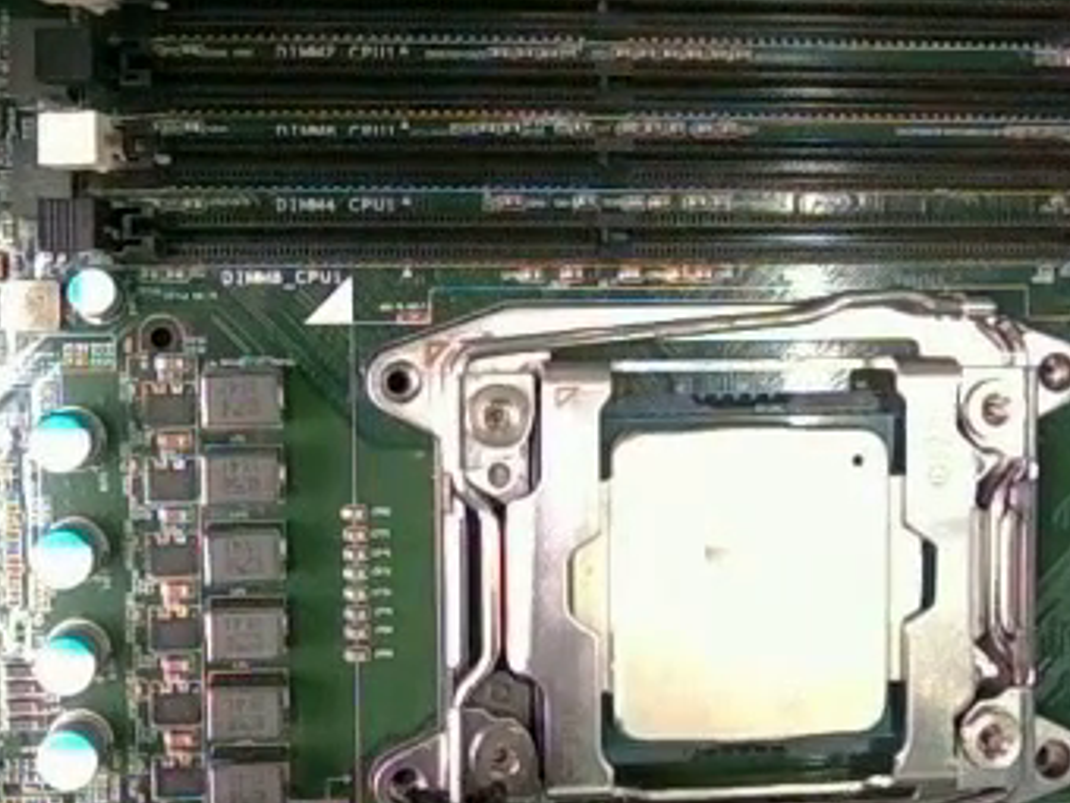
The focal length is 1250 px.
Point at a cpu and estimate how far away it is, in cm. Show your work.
Pixel: (747, 590)
Opposite edges: (744, 426), (744, 741)
Size in the image = 741 − 426 = 315 px
Physical size ≈ 4.4 cm
Depth = focal length × physical size / size in the image = 1250 × 4.4 / 315 = 17.5 cm
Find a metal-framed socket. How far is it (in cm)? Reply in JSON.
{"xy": [501, 596], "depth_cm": 17.1}
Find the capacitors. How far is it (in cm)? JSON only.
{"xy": [64, 558], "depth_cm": 16.3}
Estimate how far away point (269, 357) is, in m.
0.171
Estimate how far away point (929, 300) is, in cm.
17.6
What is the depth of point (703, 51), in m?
0.174
